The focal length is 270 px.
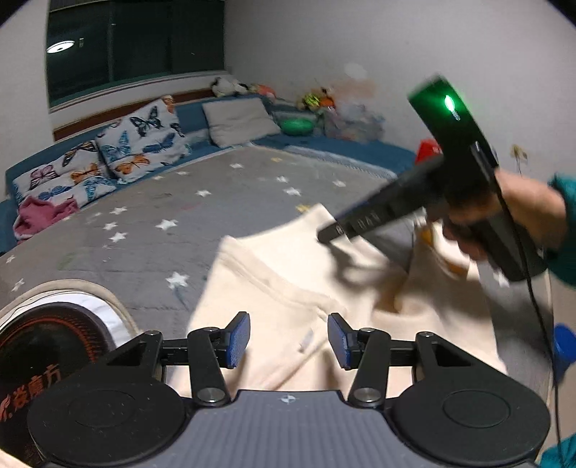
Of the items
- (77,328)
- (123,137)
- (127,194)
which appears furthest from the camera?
(123,137)

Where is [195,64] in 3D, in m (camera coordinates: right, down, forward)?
(-1.039, -2.075, 2.283)

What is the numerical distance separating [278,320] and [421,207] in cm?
13.2

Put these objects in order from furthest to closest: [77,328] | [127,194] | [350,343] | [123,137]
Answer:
1. [123,137]
2. [127,194]
3. [77,328]
4. [350,343]

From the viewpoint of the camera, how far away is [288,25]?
6.115ft

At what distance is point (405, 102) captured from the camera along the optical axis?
1.701 metres

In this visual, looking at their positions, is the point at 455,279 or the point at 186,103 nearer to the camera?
the point at 455,279

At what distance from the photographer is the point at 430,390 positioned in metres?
0.056

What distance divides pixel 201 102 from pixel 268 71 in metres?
0.930

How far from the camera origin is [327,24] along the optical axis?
167.0cm

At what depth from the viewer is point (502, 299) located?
21.5cm

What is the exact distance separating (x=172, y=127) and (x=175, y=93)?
74.6 centimetres

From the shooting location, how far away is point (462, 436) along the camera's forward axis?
38 mm

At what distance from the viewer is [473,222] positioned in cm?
16.6

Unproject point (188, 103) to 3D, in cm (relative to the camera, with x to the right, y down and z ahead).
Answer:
(-79.5, -118.5, 176.9)

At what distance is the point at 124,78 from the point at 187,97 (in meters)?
0.761

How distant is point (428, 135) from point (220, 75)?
2275 mm

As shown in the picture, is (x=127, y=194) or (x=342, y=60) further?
(x=342, y=60)

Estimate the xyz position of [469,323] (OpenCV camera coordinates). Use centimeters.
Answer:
(15.1, 5.9, 18.3)

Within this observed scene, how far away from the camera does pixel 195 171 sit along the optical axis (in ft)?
1.606

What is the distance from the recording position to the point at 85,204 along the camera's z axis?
3.606 ft

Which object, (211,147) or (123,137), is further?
(211,147)

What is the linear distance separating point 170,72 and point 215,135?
1.194 m
